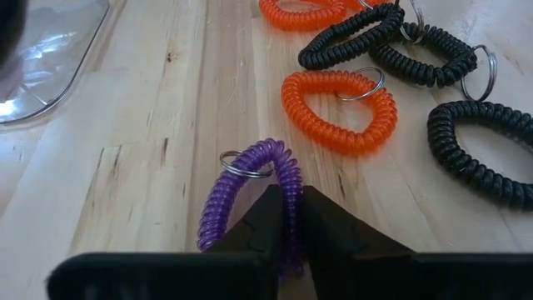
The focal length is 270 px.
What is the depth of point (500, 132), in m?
0.12
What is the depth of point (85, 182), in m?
0.14
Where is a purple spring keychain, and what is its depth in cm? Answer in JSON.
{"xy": [265, 152], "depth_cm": 11.7}
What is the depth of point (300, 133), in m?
0.14
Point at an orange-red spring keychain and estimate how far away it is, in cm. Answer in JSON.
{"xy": [351, 142], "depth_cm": 12.2}
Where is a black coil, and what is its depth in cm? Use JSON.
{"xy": [511, 192], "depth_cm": 9.9}
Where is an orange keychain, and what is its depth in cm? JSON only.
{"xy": [295, 21], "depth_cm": 17.8}
